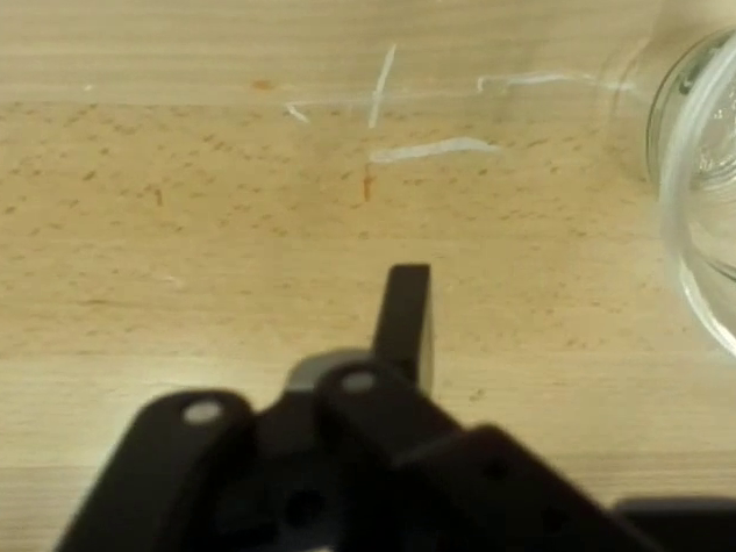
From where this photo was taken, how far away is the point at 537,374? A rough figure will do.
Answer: approx. 31 cm
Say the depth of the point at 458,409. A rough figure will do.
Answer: approx. 32 cm
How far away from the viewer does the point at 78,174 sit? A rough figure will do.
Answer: approx. 30 cm
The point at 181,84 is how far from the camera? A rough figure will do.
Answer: approx. 29 cm
